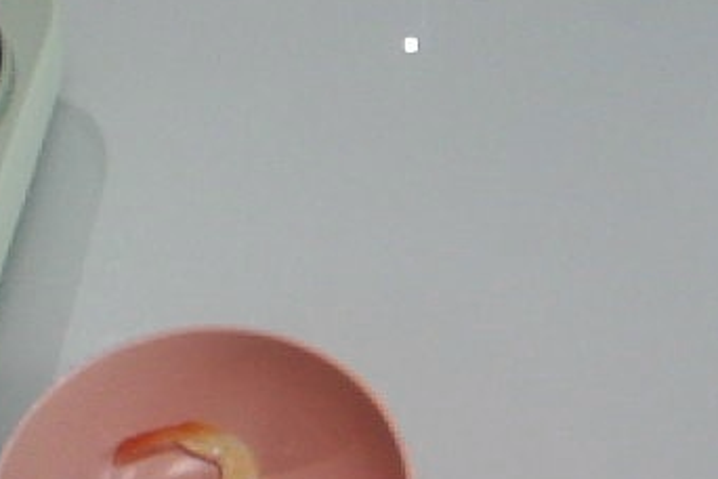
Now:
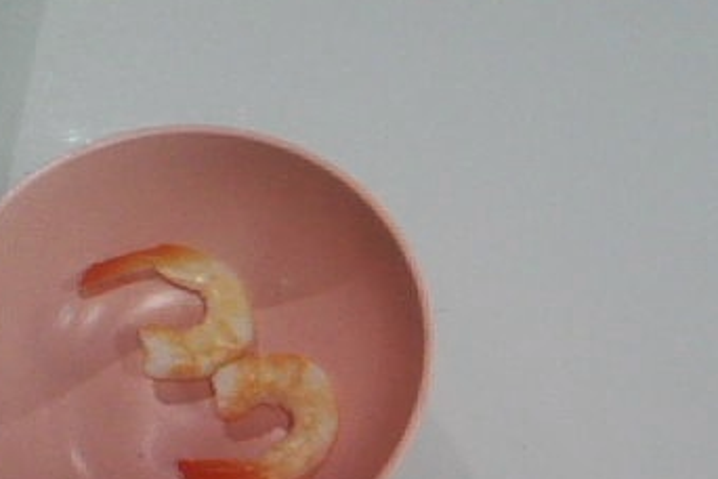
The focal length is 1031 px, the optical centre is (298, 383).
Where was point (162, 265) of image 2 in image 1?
[184, 439]
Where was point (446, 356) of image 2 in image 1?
out of view
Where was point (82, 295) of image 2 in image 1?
[116, 464]
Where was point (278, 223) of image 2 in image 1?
[282, 404]
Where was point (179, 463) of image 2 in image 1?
out of view
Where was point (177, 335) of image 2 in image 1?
out of view
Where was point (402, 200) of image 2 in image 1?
[388, 387]
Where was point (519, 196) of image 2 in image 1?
[488, 384]
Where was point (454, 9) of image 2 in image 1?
[430, 232]
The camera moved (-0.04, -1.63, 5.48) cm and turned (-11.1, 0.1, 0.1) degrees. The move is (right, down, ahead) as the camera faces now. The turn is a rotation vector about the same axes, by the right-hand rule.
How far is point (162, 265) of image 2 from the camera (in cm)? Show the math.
Match in image 1: (184, 439)
Lens distortion: small
With the camera's turn undone = (184, 439) rotated by (11.1, -0.1, -0.1) degrees = (181, 238)
Shift in y = 238 - 265 = -27 px
Pixels from centre = 238 - 383 = -145 px
Depth = (focal length * move down - pixels from centre * move ahead) / shift = (1031 * (-1.63) - (-145) * 5.48) / (-27) = (-1680.53 - (-794.6)) / (-27) = -885.93 / (-27) = 32.8 cm
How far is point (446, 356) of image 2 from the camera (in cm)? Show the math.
Match in image 1: out of view, so can't triangulate
Depth by eye: about 33.6 cm
